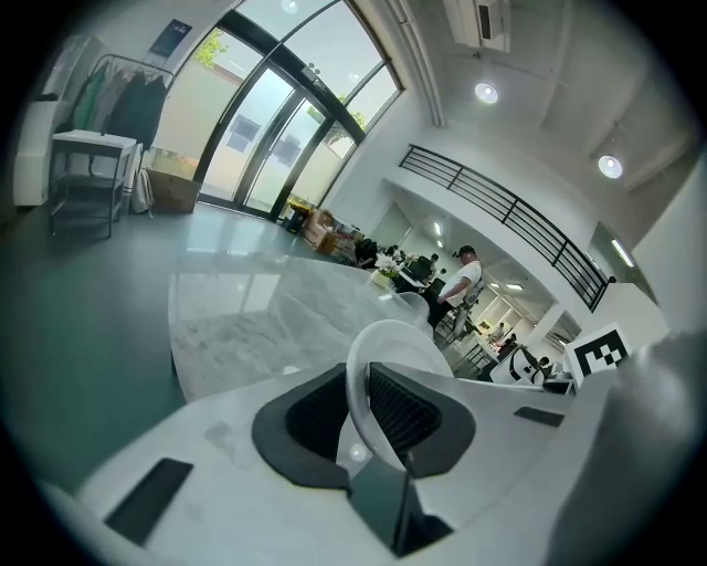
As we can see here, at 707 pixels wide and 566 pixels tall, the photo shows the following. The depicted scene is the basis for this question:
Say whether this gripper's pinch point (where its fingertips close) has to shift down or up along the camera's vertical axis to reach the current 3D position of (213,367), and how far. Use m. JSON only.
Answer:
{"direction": "down", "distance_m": 0.078}

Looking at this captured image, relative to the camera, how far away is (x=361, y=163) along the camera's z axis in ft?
10.799

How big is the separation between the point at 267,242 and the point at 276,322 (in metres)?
2.304

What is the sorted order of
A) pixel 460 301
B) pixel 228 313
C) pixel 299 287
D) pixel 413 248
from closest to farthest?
pixel 228 313
pixel 299 287
pixel 460 301
pixel 413 248

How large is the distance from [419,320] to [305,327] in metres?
0.779

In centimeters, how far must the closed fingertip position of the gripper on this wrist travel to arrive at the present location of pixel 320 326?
35.0

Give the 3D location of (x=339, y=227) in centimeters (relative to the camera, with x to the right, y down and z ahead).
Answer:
(-37.9, -123.0, 357.9)

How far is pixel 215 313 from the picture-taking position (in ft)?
0.890

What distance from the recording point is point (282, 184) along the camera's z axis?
2715mm

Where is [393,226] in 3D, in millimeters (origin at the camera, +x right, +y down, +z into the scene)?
(1429, -2200, 6212)

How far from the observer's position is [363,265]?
12.654ft

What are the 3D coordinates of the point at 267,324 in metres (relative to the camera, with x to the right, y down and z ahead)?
(-0.196, 0.092, 0.337)

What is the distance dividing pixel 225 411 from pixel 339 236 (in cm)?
345.6

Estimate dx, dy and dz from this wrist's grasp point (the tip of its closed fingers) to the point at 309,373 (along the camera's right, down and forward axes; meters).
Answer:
(-0.101, 0.125, 0.190)

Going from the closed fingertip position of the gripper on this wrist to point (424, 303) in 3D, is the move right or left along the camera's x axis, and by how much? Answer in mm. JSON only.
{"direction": "right", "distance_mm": 532}

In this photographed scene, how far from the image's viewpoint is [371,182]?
390.2 cm

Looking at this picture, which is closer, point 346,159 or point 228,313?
point 228,313

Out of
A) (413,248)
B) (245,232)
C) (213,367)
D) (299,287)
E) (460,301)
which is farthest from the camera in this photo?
(413,248)

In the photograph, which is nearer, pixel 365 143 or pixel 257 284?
pixel 257 284

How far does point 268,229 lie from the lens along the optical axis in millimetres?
2672

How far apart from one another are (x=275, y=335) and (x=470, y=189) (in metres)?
4.568

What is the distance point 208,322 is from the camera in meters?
0.246

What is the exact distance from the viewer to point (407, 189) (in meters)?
3.828

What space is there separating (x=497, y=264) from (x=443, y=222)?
207.9cm

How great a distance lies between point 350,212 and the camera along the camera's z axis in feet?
13.488

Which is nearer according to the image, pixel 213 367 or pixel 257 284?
pixel 213 367

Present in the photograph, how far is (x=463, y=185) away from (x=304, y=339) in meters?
4.569
